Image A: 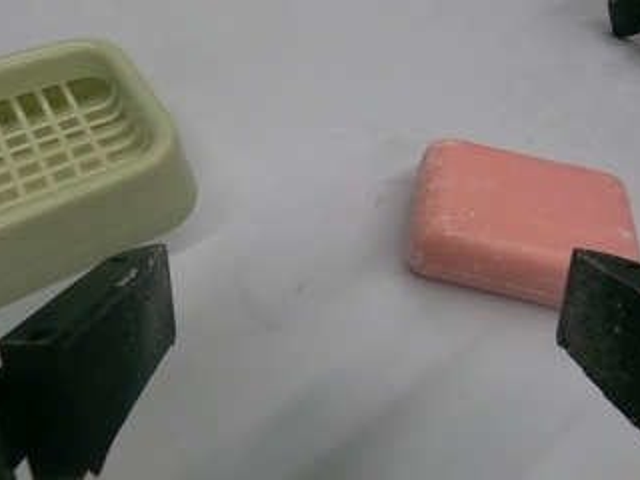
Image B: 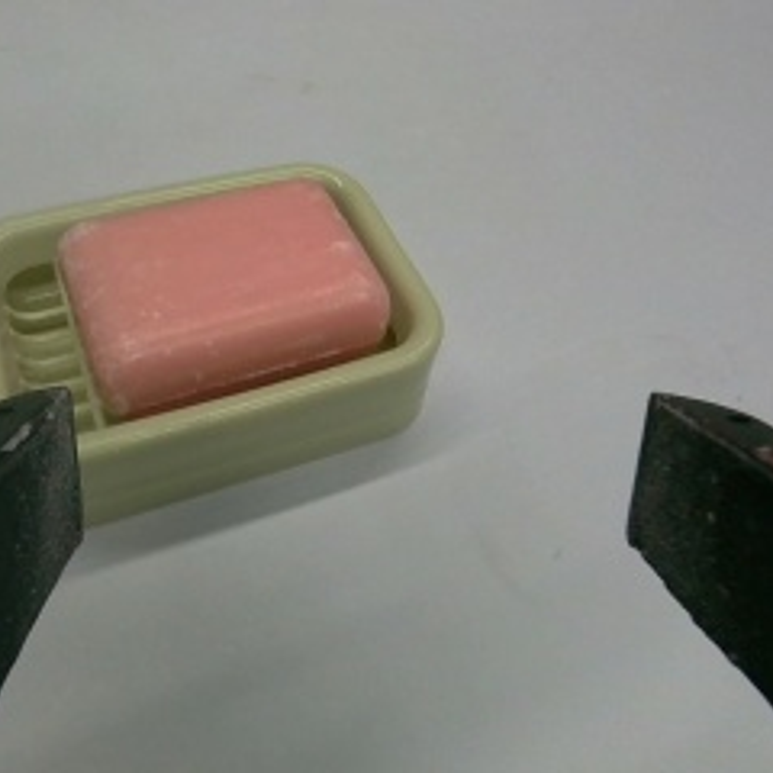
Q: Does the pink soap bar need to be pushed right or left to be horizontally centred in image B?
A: right
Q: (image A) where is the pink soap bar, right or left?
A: right
